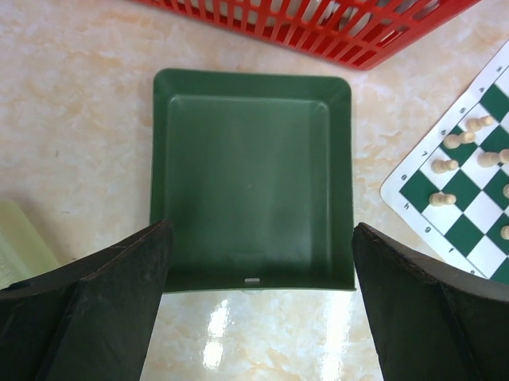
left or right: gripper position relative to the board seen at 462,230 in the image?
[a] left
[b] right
a
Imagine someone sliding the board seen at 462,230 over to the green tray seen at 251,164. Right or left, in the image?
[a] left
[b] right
a
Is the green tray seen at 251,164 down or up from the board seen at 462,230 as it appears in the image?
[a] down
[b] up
b
